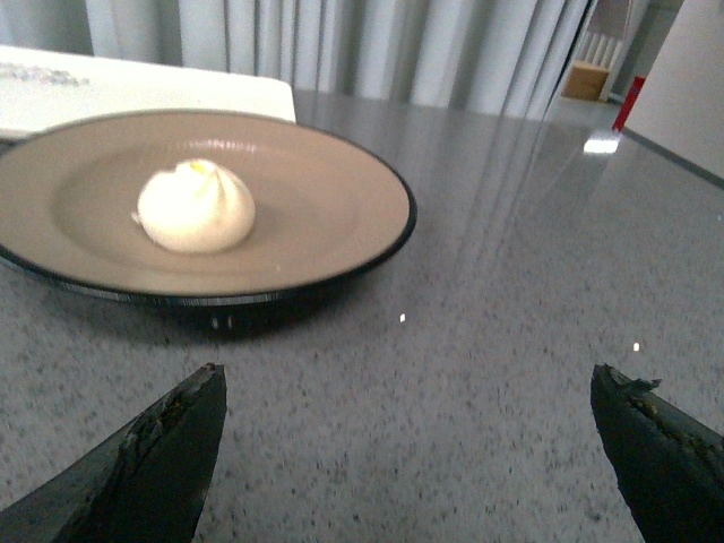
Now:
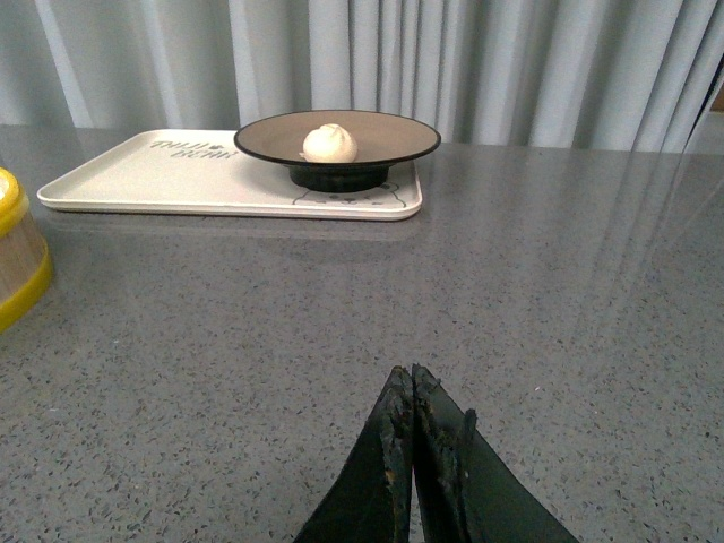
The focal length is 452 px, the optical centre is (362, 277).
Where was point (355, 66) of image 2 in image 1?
[232, 0]
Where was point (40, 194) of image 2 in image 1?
out of view
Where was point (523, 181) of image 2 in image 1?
[403, 136]
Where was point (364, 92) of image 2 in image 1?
[242, 31]
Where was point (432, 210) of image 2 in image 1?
hidden
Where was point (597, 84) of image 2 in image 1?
[473, 49]
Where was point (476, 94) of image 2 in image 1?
[360, 47]
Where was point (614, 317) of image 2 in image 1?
[482, 258]
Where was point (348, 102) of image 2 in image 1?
[225, 41]
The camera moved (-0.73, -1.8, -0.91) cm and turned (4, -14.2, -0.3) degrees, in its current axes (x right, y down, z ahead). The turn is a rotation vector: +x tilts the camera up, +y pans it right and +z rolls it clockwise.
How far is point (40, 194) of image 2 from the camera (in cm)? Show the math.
In image 1: out of view, so can't triangulate
Depth by eye: about 43.9 cm
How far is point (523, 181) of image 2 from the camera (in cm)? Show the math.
In image 1: (403, 136)
Lens distortion: small
Corrected for the turn = (403, 136) rotated by (-4, 14.2, 0.3) degrees = (520, 164)
Shift in y = 164 - 181 = -17 px
Pixels from centre = 164 - 277 = -113 px
Depth = (focal length * move down - pixels from centre * move ahead) / shift = (452 * (-1.8) - (-113) * (-0.91)) / (-17) = (-813.6 - 102.83) / (-17) = -916.43 / (-17) = 53.9 cm
